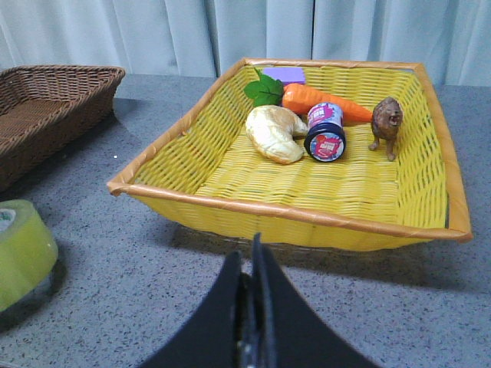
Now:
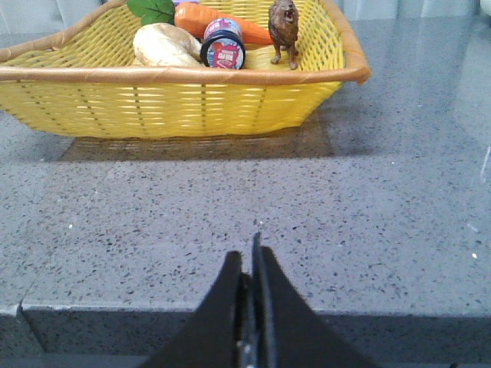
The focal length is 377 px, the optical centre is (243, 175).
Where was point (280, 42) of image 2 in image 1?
[381, 136]
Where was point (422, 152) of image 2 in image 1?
out of view
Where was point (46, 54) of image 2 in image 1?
[178, 142]
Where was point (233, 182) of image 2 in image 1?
[331, 303]
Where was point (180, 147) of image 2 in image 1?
[284, 249]
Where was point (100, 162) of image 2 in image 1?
[218, 256]
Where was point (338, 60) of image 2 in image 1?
[441, 197]
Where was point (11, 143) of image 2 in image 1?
[147, 220]
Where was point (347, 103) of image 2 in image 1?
hidden
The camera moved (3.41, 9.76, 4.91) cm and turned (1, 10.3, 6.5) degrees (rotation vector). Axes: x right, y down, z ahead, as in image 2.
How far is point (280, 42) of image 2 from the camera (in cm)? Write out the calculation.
In image 1: (381, 136)
Lens distortion: small
Without the rotation = (381, 136) rotated by (-1, -10.3, -6.5) degrees = (304, 133)
Shift in y = 133 - 42 = 91 px
Pixels from centre = 133 - 175 = -42 px
Depth = (focal length * move down - pixels from centre * move ahead) / shift = (377 * 9.76 - (-42) * 4.91) / 91 = (3679.52 - (-206.22)) / 91 = 3885.74 / 91 = 42.7 cm
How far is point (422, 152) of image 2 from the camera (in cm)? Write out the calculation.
In image 1: out of view, so can't triangulate
Depth by eye ~ 28.7 cm
